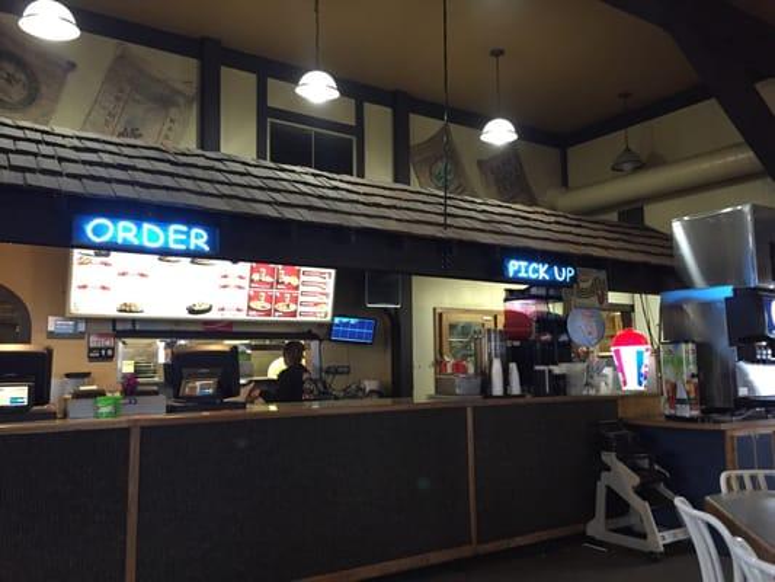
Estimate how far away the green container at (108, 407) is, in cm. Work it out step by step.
Opposite edges: (94, 405), (120, 405)
True size ≈ 15.8 cm
Size in the image = 120 - 94 = 26 px
Focal length ≈ 670 px
Distance from the camera = focal length × true size / size in the image = 670 × 15.8 / 26 = 407.2 cm
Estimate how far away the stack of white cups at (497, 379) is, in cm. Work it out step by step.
Opposite edges: (497, 357), (497, 396)
True size ≈ 31.7 cm
Size in the image = 396 - 357 = 39 px
Distance from the camera = focal length × true size / size in the image = 670 × 31.7 / 39 = 544.6 cm
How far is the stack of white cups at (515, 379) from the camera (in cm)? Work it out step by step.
Opposite edges: (513, 362), (515, 396)
True size ≈ 27.8 cm
Size in the image = √((515 - 513)² + (396 - 362)²) = 34 px
Distance from the camera = focal length × true size / size in the image = 670 × 27.8 / 34 = 547.8 cm
